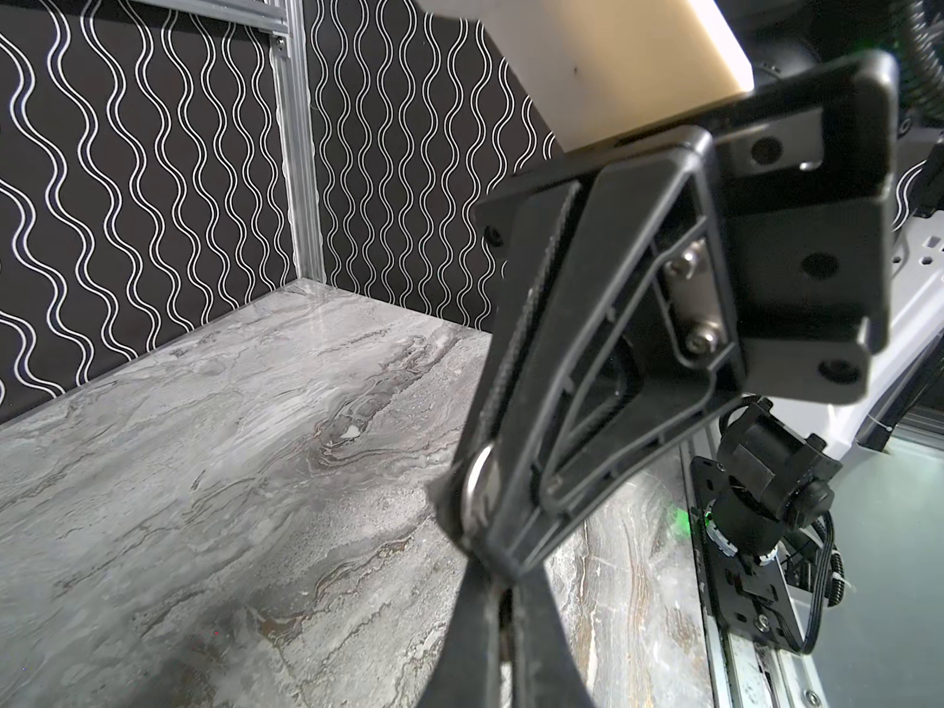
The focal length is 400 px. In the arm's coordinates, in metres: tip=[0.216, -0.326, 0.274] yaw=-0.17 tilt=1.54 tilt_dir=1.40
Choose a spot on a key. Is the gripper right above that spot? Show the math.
Key: at (476, 491)
Spot straight below the gripper: (506, 560)
Offset right in the image ~ -0.009 m
Offset up in the image ~ -0.010 m (measured in the arm's xy plane; from this camera angle, the point appears above the landing spot)
Image right, in the arm's axes = (cos(yaw), sin(yaw)) = (cos(-0.17), sin(-0.17)) = (0.986, -0.169)
Image up, in the arm's axes = (-sin(yaw), cos(yaw)) = (0.169, 0.986)
Move = offset right * image right + offset up * image up = -0.009 * (0.986, -0.169) + (-0.010) * (0.169, 0.986) = (-0.011, -0.008) m
Goal = tip + move = (0.216, -0.326) + (-0.011, -0.008) = (0.205, -0.334) m
Distance to move = sqrt((-0.011)**2 + (-0.008)**2) = 0.014 m
Lined up (within 0.02 m)? 0.014 < 0.02, so yes
